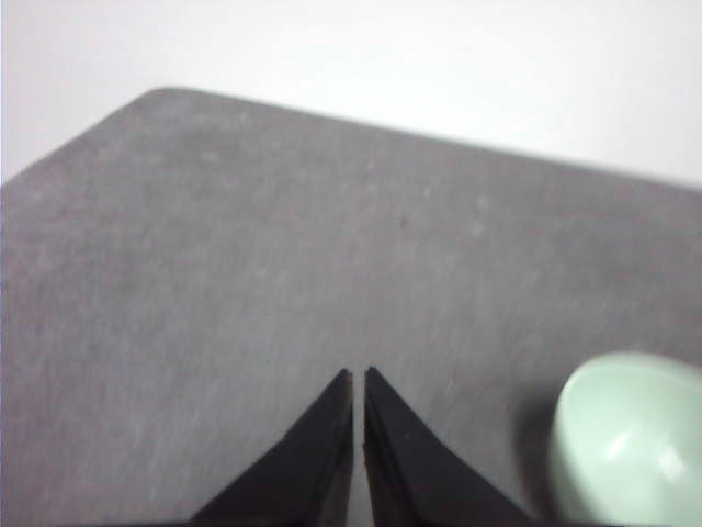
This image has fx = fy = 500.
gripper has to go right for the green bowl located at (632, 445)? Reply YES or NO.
YES
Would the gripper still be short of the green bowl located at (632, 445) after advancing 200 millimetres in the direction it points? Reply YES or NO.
NO
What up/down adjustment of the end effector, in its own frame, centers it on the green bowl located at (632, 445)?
down by 132 millimetres
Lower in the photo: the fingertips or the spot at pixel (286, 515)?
the spot at pixel (286, 515)
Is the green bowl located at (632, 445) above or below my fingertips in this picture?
below
